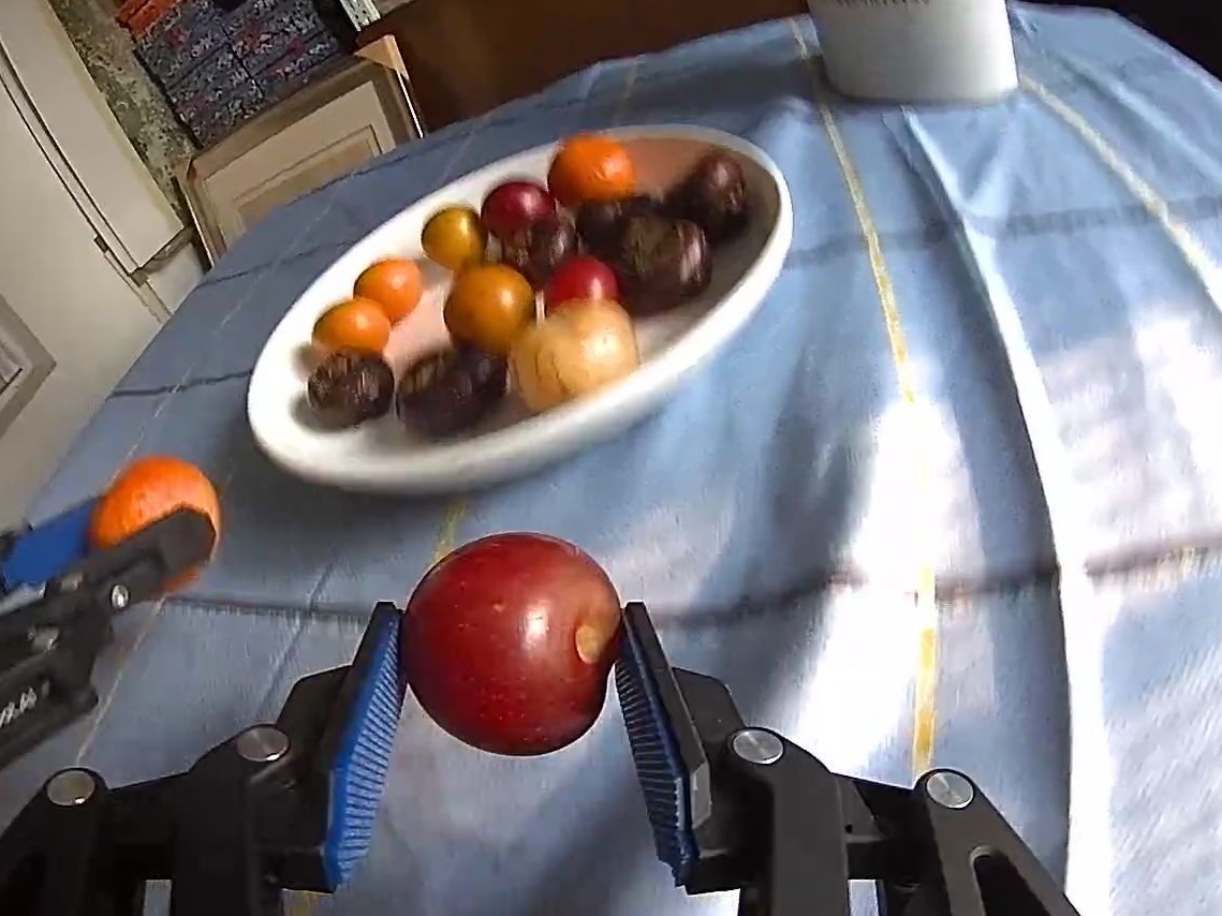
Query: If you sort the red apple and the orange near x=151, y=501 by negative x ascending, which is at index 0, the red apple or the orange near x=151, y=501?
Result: The red apple.
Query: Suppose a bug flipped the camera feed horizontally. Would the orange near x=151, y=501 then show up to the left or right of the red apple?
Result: Right.
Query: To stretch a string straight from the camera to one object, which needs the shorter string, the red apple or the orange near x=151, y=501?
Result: The red apple.
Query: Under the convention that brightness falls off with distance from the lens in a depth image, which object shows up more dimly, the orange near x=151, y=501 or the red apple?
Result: The orange.
